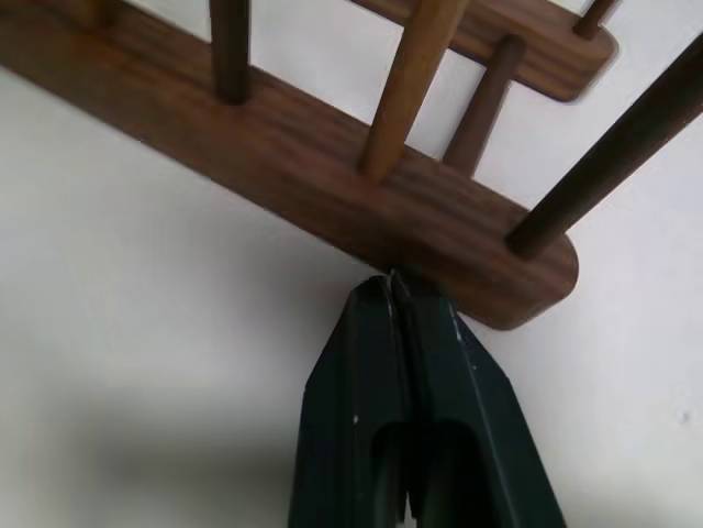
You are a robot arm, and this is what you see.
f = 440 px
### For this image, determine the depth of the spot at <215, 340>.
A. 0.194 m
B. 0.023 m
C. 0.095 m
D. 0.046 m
C

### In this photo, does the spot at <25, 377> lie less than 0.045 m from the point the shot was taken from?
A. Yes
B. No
B

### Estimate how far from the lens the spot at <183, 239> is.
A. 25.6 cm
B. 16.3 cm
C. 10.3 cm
C

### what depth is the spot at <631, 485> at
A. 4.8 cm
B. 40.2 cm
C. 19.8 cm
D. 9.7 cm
D

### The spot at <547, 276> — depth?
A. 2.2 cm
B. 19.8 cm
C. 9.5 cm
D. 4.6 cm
C

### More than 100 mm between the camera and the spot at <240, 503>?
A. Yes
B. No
B

